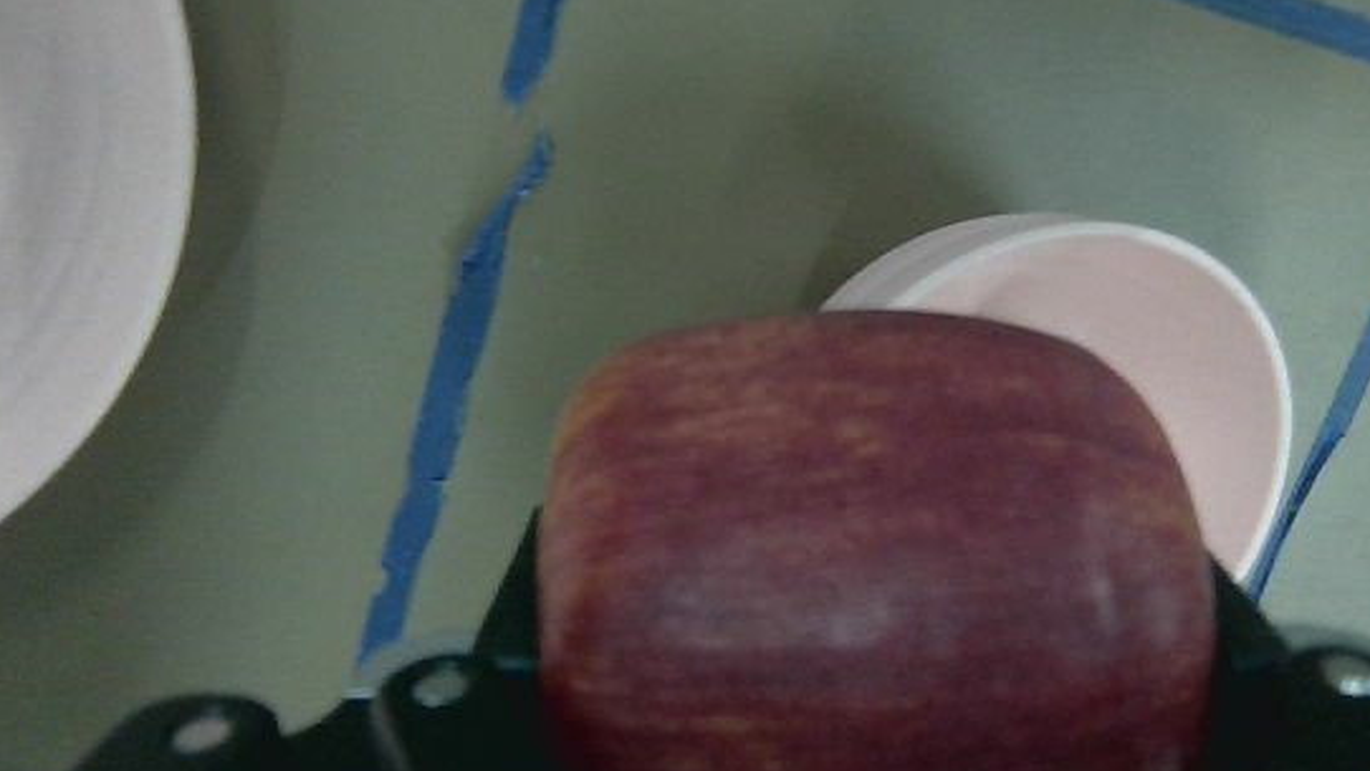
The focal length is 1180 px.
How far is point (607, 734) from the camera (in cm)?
10.9
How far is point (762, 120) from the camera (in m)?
0.257
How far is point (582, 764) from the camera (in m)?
0.110
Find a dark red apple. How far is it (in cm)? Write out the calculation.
Location: (878, 580)
Endpoints: (542, 596), (1212, 596)
Apparent size = 1212 - 542 = 670 px
True size ≈ 6.7 cm
Depth = focal length × true size / apparent size = 1180 × 6.7 / 670 = 11.8 cm
